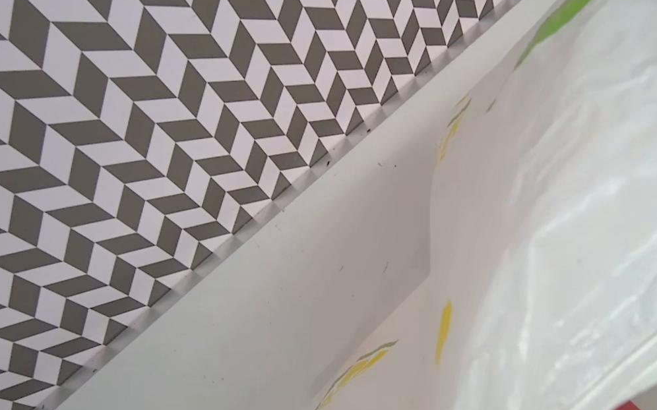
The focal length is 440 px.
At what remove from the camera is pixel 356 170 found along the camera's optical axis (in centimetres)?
44.4

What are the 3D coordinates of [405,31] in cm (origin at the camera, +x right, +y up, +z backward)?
(8.3, 16.1, -47.3)

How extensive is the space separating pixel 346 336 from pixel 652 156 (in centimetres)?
31.1

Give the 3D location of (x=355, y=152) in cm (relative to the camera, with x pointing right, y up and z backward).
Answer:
(3.2, 4.6, -45.7)

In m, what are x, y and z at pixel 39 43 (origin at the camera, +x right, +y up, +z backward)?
(-0.168, 0.088, -0.363)

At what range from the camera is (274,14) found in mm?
414

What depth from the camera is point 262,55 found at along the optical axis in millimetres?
423

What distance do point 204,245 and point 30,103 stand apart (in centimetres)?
16.2

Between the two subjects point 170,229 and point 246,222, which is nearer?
point 170,229

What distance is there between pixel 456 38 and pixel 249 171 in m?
0.261

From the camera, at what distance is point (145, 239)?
452 millimetres

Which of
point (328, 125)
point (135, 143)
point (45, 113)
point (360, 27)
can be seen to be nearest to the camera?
point (45, 113)

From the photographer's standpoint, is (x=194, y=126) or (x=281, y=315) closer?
(x=281, y=315)

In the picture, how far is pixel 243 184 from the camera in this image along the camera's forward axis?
0.471m

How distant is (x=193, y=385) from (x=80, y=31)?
246 mm

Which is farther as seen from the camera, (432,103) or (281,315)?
(432,103)

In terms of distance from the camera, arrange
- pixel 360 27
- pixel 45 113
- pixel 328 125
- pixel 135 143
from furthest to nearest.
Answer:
pixel 328 125 > pixel 360 27 > pixel 135 143 > pixel 45 113

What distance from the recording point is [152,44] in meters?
0.388

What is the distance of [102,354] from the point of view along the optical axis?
0.477 m

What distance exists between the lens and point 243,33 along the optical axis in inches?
16.12

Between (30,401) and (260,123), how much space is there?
0.311 metres

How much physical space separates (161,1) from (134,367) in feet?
0.898

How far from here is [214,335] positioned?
0.414 m
